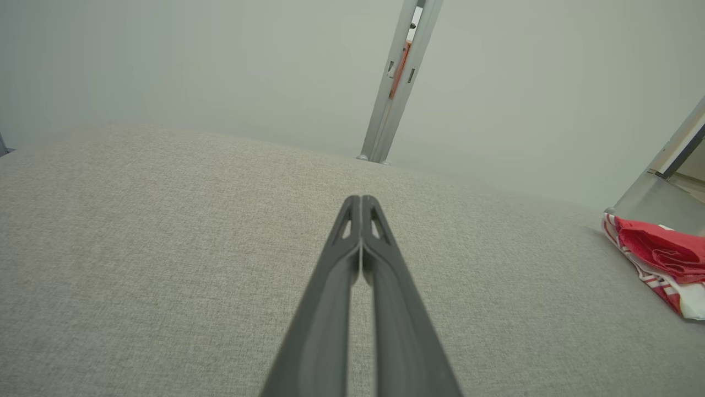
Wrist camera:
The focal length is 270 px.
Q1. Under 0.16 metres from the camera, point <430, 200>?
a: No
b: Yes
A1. a

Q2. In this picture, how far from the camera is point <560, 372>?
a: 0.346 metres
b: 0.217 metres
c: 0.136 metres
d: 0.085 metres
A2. b

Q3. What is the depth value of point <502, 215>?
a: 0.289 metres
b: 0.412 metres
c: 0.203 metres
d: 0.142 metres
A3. b

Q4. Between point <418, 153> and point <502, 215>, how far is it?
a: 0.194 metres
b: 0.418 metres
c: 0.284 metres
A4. b

